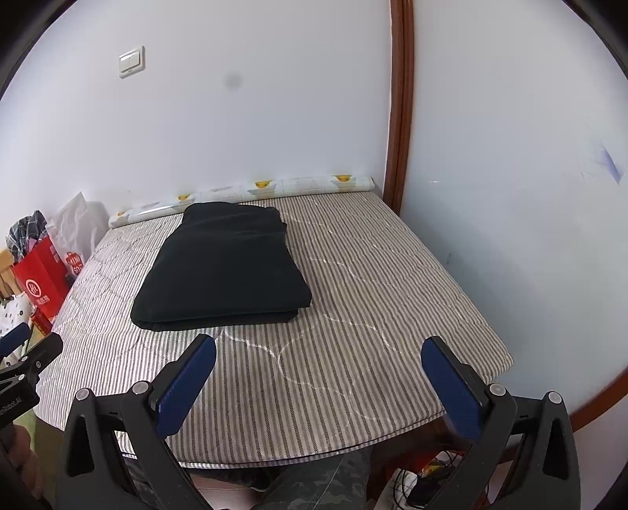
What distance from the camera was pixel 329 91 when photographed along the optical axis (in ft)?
1.750

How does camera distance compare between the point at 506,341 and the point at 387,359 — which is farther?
the point at 506,341

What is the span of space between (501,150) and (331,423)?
55.4 cm

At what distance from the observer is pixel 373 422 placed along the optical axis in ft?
0.726

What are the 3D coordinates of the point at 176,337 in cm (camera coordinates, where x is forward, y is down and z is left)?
(32.1, 11.1, 22.3)

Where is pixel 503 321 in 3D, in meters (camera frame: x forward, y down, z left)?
(0.403, 0.119, -0.410)

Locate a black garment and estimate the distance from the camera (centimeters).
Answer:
(226, 270), 37.0 centimeters

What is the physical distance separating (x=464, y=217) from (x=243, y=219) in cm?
52.3

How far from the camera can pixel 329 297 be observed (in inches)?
14.72

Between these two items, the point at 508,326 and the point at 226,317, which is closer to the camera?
the point at 226,317

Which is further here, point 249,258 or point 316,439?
point 249,258

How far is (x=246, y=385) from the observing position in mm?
254

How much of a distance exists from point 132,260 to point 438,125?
85.4 cm

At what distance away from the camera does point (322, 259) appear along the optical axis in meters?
0.449

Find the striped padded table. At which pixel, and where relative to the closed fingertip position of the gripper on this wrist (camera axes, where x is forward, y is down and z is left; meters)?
[373,297], offset (0.246, 0.012, -0.087)

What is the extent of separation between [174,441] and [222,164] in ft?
2.146

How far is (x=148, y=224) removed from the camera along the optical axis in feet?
1.907

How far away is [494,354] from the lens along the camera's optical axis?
273 millimetres

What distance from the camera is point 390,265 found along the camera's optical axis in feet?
1.452
